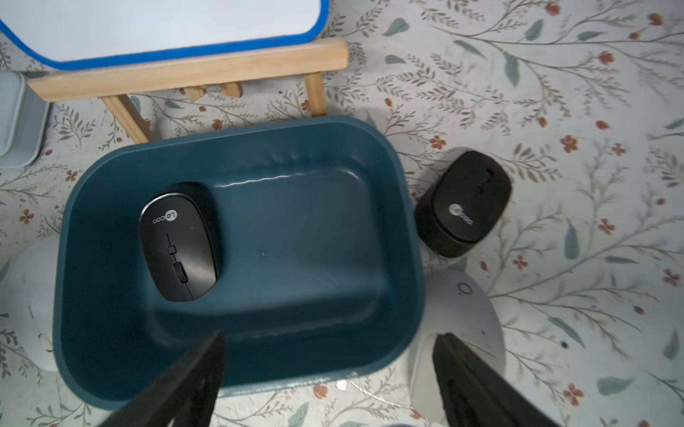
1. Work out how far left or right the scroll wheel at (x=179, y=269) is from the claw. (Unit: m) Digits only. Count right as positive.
-0.128
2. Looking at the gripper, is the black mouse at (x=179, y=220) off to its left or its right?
left
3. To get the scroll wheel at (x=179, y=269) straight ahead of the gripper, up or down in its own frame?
down
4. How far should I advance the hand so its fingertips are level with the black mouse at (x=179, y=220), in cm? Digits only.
11.3
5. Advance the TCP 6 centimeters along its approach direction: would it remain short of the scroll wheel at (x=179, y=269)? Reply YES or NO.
YES
